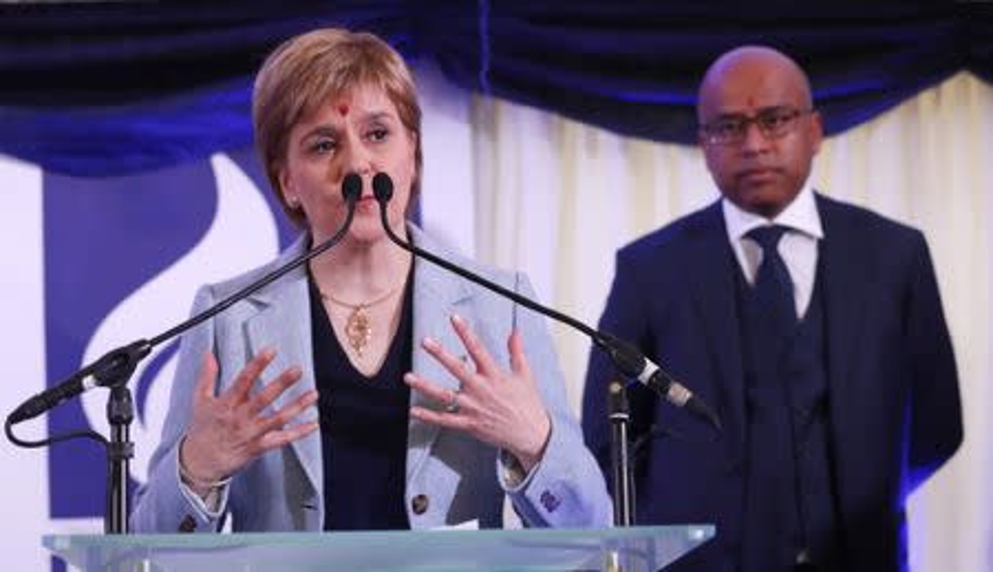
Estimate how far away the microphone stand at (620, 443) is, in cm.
521.5
